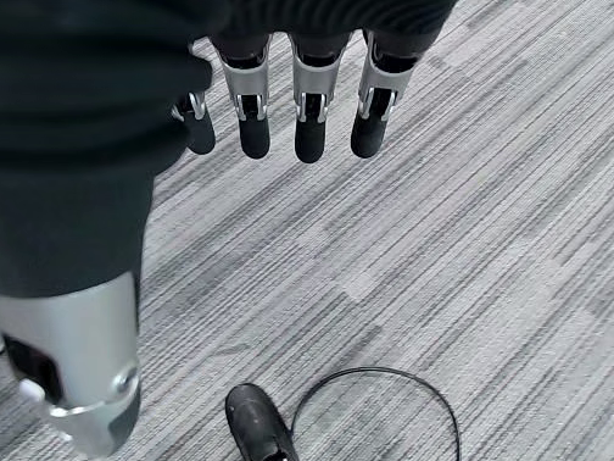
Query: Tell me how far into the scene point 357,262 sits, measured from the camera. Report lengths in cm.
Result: 59.7
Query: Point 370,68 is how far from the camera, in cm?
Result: 13.3
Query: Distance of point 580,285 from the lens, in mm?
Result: 579
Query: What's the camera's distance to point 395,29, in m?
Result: 0.097
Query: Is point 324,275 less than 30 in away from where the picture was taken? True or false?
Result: true
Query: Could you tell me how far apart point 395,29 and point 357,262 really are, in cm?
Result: 51.3
